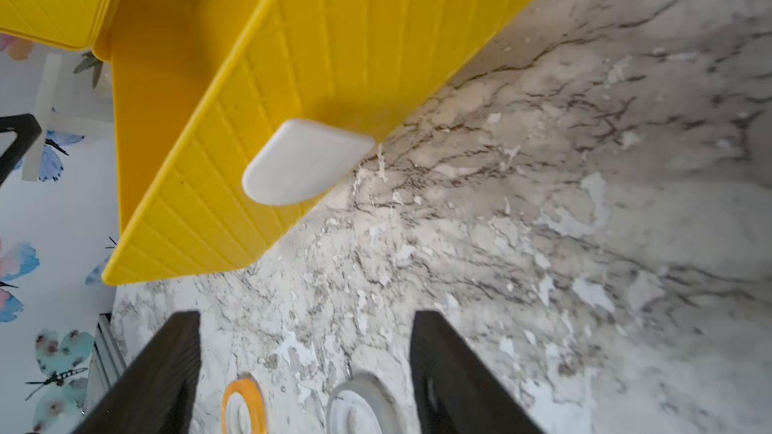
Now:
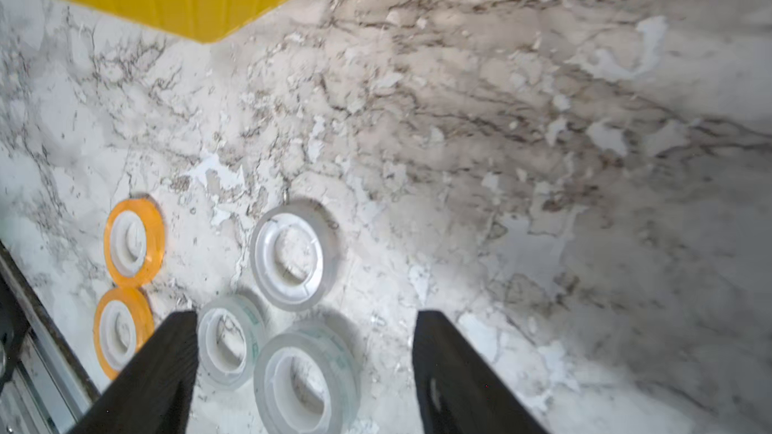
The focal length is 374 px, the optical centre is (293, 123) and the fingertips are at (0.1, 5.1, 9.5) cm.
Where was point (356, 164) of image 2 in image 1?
[397, 335]
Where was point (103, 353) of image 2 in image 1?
out of view
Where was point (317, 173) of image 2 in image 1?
[368, 345]
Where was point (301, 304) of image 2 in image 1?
out of view
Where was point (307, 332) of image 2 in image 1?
out of view
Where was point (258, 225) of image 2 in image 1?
[330, 403]
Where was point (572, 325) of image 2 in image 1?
out of view
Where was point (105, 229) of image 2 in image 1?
[222, 411]
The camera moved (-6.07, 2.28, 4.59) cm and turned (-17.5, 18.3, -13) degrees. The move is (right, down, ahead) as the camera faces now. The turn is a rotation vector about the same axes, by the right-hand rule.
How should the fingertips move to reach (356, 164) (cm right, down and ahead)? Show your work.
Same point in image 1: (397, 335)
Lens distortion: small
Without the rotation = (397, 335) rotated by (17.5, -18.3, 13) degrees = (239, 203)
Disparity in x = 239 - 356 = -117 px
Pixels from centre = 239 - 293 = -54 px
Depth = (focal length · move right - pixels from centre · move ahead) / disparity = (374 · (-6.07) - (-54) · 4.59) / (-117) = (-2270.18 - (-247.86)) / (-117) = -2022.32 / (-117) = 17.3 cm
Right of the camera = (x - centre x) · depth / focal length = (356 - 293) · 17.3 / 374 = 2.9 cm
Down from the camera = (y - centre y) · depth / focal length = (164 - 123) · 17.3 / 374 = 1.9 cm
Offset = (right, down, depth) - fingertips = (2.9, 1.9, 17.3) - (0.1, 5.1, 9.5) = (2.8, -3.2, 7.8) cm
If I closed now, would that point be between the fingertips? no
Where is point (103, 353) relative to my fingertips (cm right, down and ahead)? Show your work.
Same point in image 1: out of view, so can't triangulate
Depth ≈ 24.8 cm
Right of the camera ≈ -12.7 cm
Down from the camera ≈ 14.2 cm
Offset = (right, down, depth) - fingertips = (-12.7, 14.2, 24.8) - (0.1, 5.1, 9.5) = (-12.8, 9.1, 15.3) cm
If I closed now, would that point be between the fingertips? no
